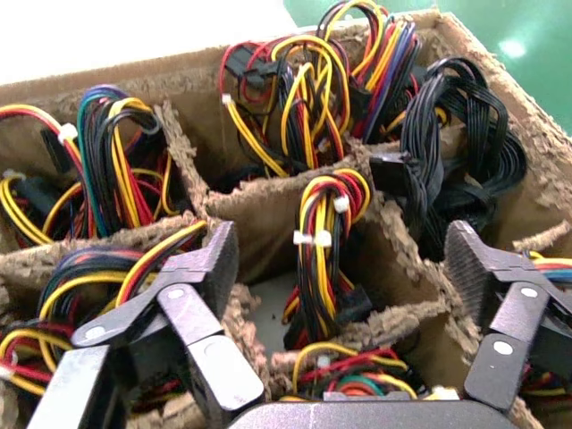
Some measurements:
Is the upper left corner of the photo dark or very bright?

Very bright, almost white

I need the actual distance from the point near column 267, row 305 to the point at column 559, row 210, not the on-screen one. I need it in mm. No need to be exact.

171

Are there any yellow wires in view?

Yes, many

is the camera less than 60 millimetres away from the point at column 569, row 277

nope

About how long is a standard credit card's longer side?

About 8.6 cm

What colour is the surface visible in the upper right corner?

Green

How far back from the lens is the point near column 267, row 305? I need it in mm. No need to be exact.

231

